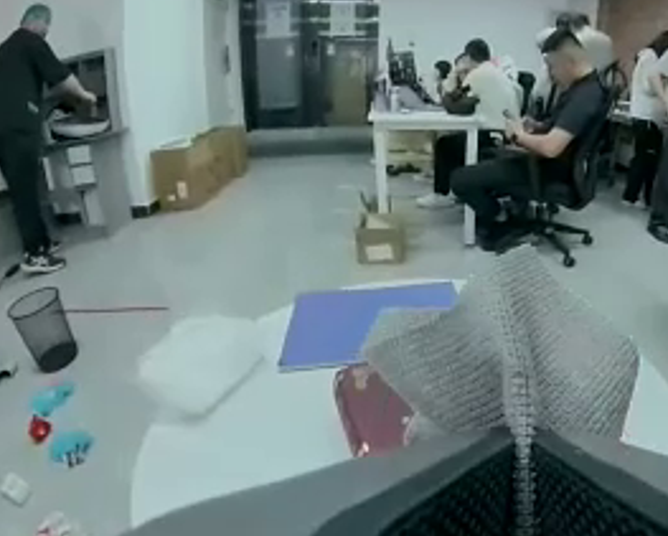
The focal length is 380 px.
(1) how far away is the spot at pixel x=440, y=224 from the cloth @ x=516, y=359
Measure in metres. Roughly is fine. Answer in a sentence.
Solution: The cloth @ x=516, y=359 and the spot at pixel x=440, y=224 sit about 2.5 m from each other.
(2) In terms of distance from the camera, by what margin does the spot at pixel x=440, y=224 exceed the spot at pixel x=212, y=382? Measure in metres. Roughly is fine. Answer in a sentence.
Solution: The difference in camera distance, the spot at pixel x=440, y=224 minus the spot at pixel x=212, y=382, is 2.1 m.
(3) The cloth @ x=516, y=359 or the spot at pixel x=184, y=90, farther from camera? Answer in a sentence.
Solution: Of the cloth @ x=516, y=359 and the spot at pixel x=184, y=90, the one farther from the camera is the spot at pixel x=184, y=90.
